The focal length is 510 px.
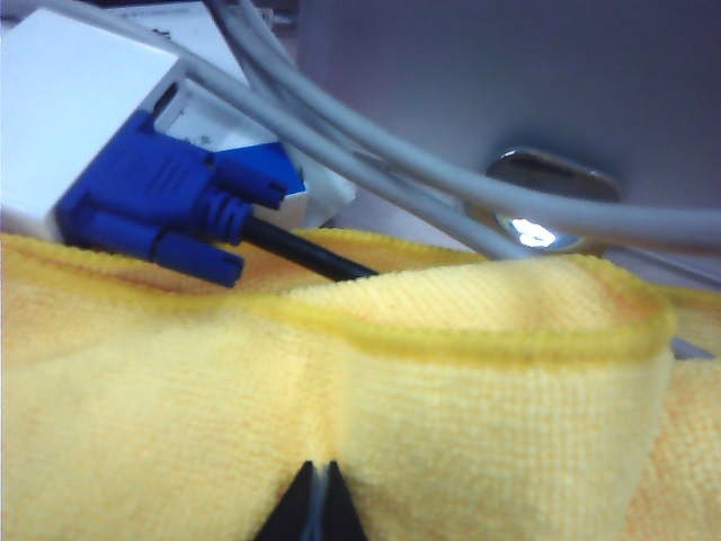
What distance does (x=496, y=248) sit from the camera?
0.130 metres

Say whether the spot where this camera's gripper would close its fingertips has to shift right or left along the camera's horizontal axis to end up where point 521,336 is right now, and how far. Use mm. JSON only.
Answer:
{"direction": "right", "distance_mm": 35}

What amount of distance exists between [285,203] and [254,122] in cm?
3.2

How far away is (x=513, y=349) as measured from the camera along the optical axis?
86 mm

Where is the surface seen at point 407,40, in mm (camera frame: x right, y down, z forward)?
(12, -66, 148)

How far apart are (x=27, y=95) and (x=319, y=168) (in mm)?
71

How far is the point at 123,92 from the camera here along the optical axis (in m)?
0.125

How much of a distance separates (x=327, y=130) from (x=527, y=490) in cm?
10.8

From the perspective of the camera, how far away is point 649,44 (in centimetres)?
12.9

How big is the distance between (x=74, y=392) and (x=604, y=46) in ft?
0.485

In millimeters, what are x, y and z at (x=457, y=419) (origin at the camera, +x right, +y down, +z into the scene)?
(15, 25, 86)

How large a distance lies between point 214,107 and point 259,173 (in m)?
0.032

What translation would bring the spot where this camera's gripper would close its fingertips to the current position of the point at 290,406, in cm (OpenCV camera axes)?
(-0.6, -1.1, 0.4)

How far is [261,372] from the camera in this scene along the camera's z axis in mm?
103

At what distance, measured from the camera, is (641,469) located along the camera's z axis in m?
0.088

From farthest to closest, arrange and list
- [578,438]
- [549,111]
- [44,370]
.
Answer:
[549,111] > [44,370] > [578,438]

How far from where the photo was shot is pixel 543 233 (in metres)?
0.151

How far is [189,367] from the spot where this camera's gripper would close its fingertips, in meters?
0.033

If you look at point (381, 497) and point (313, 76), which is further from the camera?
point (313, 76)

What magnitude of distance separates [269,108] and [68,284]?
68 mm

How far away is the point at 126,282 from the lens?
11.3 cm

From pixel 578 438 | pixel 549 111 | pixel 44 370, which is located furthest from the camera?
pixel 549 111

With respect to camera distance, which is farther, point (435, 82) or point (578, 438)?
point (435, 82)

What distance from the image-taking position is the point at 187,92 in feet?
0.459

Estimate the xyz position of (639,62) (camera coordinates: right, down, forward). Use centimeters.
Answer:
(7.1, -5.3, 13.3)
